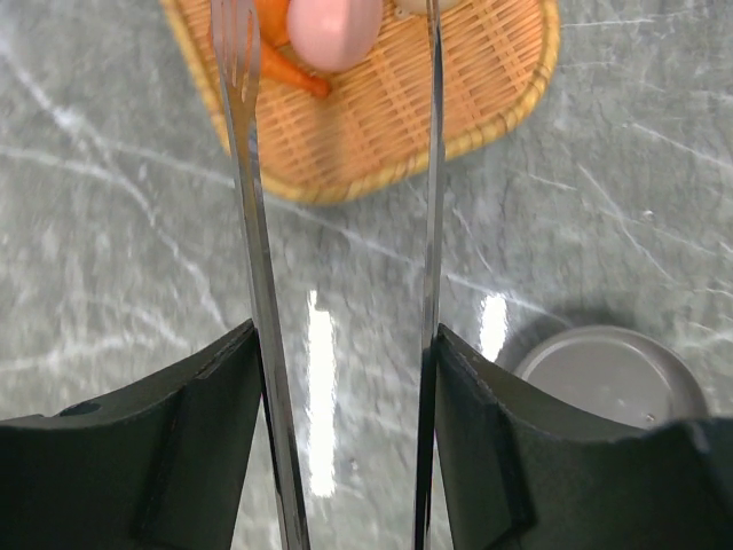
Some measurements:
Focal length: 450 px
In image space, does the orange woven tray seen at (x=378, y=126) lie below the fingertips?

Nope.

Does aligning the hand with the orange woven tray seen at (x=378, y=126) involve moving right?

yep

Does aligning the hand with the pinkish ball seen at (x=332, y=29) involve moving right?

nope

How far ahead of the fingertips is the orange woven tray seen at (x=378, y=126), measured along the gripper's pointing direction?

150 mm forward.

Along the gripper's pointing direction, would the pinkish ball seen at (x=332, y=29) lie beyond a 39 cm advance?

nope

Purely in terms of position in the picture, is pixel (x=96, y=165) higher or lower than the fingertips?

Higher.

